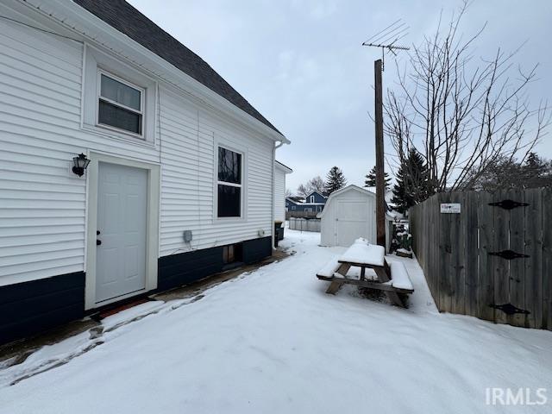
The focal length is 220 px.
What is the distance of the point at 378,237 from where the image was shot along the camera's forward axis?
6.32m

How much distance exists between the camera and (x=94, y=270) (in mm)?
3184

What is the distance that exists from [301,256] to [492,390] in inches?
213

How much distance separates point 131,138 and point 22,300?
2.53 metres

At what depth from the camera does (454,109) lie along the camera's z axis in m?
5.09

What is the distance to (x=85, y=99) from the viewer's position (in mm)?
3104

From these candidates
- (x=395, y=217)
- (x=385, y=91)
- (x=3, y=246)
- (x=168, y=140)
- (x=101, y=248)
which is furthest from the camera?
(x=395, y=217)

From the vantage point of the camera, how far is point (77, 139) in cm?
300

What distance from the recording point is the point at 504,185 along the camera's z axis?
6.24 metres

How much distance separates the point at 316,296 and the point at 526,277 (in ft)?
8.71

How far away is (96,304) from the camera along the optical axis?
3281 millimetres

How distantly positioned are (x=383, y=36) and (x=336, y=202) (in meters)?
5.56

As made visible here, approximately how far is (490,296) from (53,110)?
19.9 ft

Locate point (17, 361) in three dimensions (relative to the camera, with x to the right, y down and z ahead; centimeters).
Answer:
(-248, 149, 213)

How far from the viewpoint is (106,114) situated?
3.42 meters

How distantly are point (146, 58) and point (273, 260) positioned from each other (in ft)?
18.0

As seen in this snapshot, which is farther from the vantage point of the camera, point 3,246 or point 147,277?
point 147,277

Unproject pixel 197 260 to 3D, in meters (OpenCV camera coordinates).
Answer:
(-1.70, 1.16, 4.78)

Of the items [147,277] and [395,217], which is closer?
[147,277]

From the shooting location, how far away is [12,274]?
2.50 metres

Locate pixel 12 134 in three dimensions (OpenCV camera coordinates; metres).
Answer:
(-2.98, -0.82, 2.51)

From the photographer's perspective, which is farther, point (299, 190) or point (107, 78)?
point (299, 190)

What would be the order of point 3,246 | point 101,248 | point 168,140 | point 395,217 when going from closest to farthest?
point 3,246
point 101,248
point 168,140
point 395,217
